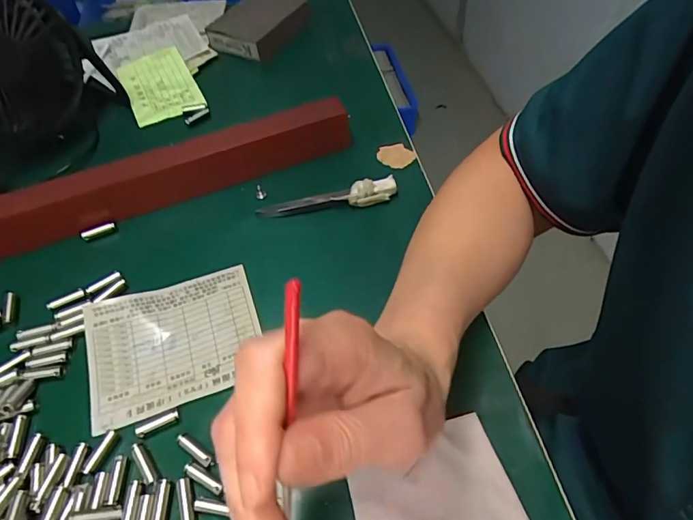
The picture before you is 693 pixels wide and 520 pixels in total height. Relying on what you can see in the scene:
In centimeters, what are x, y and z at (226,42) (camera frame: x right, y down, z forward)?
(-12.6, -22.9, 50.3)

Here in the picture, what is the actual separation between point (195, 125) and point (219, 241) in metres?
0.134

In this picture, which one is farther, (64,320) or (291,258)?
(291,258)

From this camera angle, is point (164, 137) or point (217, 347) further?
point (164, 137)

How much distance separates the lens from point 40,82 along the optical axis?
0.404 metres

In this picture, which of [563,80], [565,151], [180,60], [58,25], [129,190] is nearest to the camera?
[565,151]

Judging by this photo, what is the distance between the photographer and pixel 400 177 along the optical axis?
39.8 centimetres

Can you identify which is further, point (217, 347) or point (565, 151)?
point (217, 347)

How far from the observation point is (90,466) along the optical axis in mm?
262

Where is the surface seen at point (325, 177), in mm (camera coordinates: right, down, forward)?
(-18, -73, 421)

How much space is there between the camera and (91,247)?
0.368m

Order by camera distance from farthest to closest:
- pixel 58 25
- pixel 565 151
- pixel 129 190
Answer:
pixel 58 25
pixel 129 190
pixel 565 151

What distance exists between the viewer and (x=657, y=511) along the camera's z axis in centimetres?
22.4

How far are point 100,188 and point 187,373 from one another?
0.517 feet

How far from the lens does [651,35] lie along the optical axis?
8.54 inches

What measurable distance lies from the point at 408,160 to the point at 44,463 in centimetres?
32.7

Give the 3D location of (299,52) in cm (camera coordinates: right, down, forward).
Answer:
(-5.1, -22.7, 52.3)

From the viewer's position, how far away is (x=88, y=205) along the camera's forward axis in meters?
0.360

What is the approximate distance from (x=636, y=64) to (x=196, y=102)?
0.370 meters

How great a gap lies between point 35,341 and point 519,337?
417 mm

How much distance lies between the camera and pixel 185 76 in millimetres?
481

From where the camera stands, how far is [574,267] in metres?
0.462

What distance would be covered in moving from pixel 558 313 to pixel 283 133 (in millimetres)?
319
